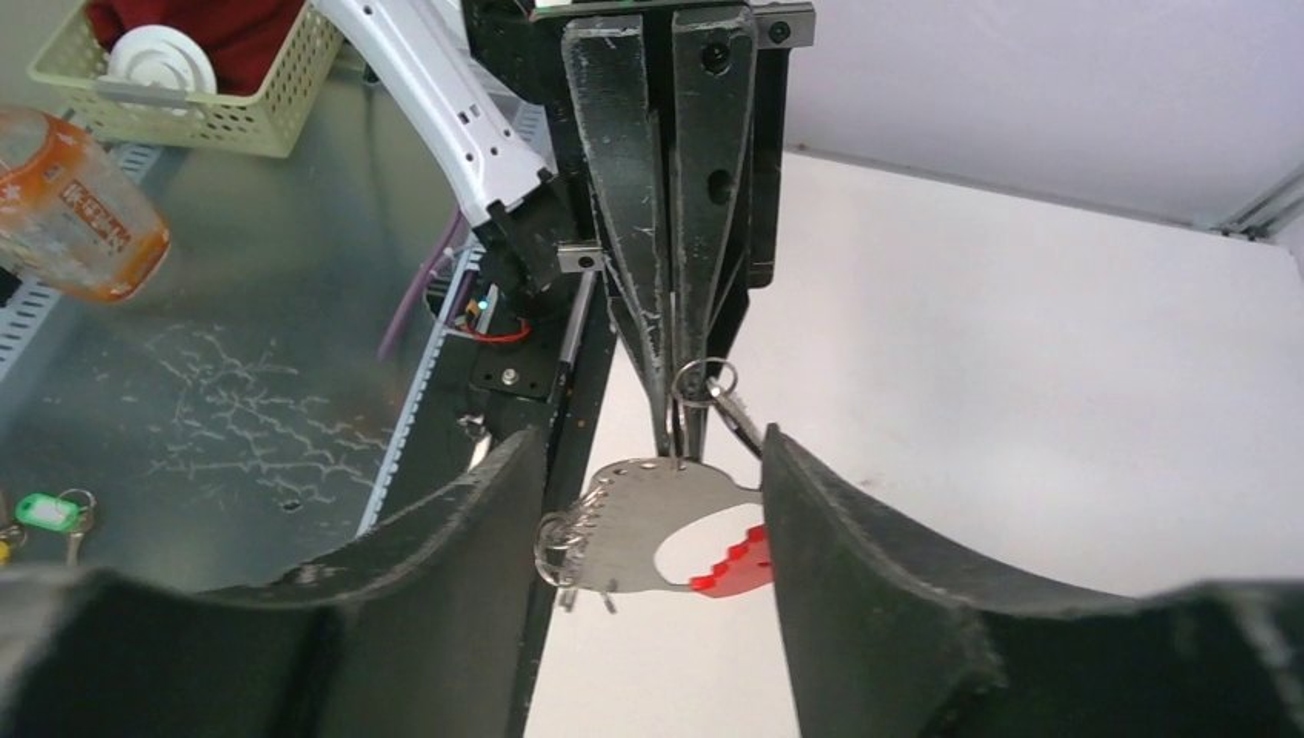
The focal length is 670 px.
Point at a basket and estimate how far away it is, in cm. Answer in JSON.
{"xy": [251, 123], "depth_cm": 63.1}
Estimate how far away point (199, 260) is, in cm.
61.7
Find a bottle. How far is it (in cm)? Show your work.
Location: (83, 229)
Opposite edges: (35, 274), (99, 146)
Apparent size = sqrt((99 - 35)**2 + (274 - 146)**2) = 143 px
Physical size ~ 11.7 cm
Depth = focal length * physical size / apparent size = 670 * 11.7 / 143 = 54.8 cm
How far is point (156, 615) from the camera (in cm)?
3.8
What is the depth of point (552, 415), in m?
0.575
